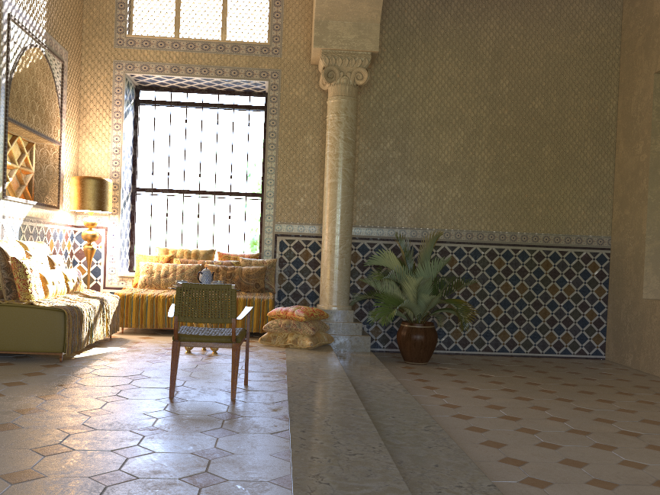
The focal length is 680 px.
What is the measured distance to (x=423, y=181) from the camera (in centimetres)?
1374

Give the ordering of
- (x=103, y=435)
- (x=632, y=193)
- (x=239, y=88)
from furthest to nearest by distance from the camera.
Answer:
(x=239, y=88), (x=632, y=193), (x=103, y=435)

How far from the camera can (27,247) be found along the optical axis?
10.1 meters

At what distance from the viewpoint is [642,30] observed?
13231 mm

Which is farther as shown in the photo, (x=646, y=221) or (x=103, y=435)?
(x=646, y=221)

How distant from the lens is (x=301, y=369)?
907 cm

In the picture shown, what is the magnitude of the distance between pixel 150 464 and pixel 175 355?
2411 millimetres

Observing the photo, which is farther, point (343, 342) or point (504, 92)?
point (504, 92)

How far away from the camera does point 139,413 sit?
6231 millimetres

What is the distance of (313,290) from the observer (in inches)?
534

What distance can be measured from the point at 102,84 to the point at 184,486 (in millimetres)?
10730

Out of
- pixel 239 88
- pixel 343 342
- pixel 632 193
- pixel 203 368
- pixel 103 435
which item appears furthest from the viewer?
pixel 239 88

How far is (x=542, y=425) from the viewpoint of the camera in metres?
8.00

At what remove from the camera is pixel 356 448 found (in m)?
5.42

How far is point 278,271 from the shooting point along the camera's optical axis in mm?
13523

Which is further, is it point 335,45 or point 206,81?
point 206,81

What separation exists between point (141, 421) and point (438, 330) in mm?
8695

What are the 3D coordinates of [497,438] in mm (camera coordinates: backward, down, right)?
(-7353, 2087, 1827)

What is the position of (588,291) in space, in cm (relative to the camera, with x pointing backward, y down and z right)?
(-1398, 92, 533)

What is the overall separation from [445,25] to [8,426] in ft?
37.2

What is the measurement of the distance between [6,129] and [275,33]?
5817mm

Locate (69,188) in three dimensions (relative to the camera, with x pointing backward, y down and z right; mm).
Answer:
(-12736, -1108, -4932)

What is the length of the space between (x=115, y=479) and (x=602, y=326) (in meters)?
11.9
